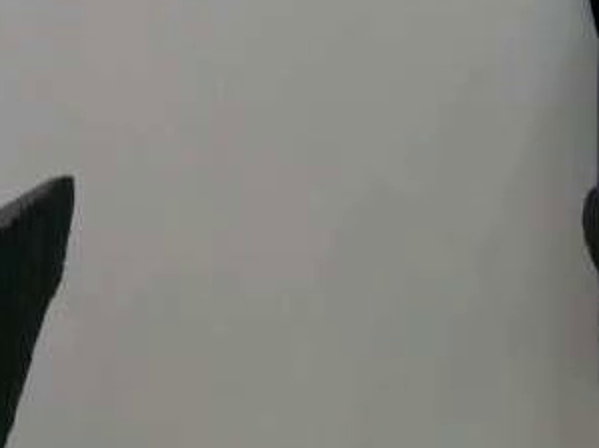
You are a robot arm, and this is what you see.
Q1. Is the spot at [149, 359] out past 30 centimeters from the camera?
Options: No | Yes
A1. Yes

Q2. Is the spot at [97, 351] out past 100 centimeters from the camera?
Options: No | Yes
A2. No

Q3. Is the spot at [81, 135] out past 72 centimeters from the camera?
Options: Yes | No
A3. No

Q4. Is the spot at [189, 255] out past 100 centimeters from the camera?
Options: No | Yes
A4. No

